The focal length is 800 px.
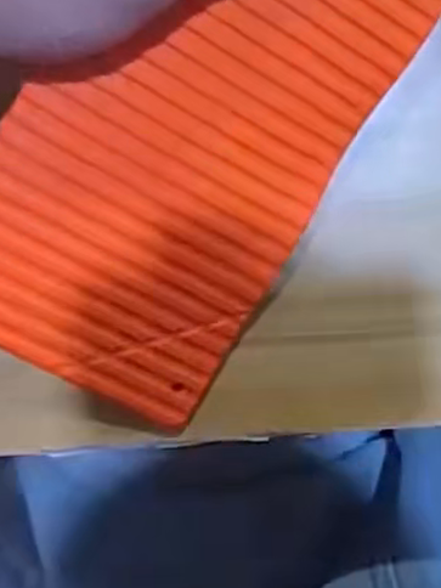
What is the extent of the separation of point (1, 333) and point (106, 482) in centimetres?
12.7

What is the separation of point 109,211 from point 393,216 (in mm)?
98

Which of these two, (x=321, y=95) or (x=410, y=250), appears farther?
(x=410, y=250)

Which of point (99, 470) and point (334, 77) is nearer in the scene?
point (334, 77)

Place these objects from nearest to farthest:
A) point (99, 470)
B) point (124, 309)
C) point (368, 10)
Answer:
point (368, 10)
point (124, 309)
point (99, 470)

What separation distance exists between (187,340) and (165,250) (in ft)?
0.104

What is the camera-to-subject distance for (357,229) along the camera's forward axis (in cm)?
27.7

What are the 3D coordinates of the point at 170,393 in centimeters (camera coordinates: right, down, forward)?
(-1.6, 3.1, 27.0)

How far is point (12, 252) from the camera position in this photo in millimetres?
246

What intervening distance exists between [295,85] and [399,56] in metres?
0.034

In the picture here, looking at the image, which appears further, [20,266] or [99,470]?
[99,470]

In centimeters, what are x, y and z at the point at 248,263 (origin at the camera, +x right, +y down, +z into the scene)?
(0.9, -1.0, 26.1)

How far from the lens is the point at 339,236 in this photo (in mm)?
277

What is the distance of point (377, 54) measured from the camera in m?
0.243

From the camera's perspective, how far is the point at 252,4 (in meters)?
0.229

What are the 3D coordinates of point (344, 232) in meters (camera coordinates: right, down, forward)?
(0.042, -0.021, 0.276)

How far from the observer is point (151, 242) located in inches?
9.98

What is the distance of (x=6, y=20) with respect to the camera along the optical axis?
0.193m

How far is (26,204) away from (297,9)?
101 millimetres

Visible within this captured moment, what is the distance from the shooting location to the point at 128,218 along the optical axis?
25.0cm

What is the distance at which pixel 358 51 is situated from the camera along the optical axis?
0.795 feet

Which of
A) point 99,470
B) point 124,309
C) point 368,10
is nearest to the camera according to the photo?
point 368,10

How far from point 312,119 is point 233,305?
0.214 ft
